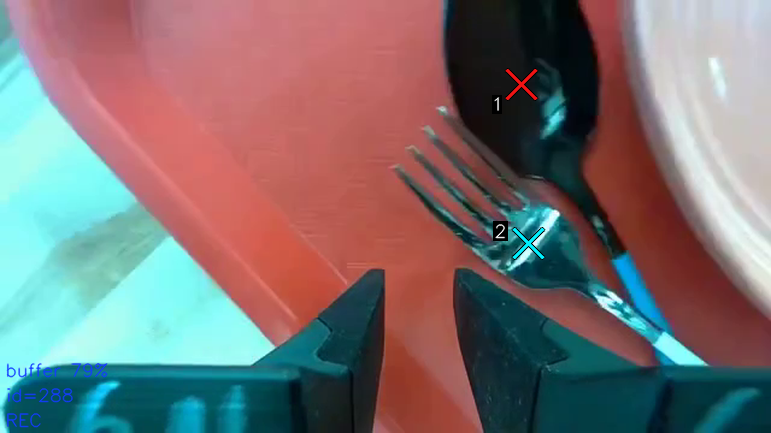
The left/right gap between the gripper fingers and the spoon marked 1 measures 2.8 cm right.
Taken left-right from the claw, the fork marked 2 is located 3.1 cm right.
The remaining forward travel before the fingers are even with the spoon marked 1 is 2.3 cm.
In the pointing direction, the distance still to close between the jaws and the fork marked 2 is 0.9 cm.
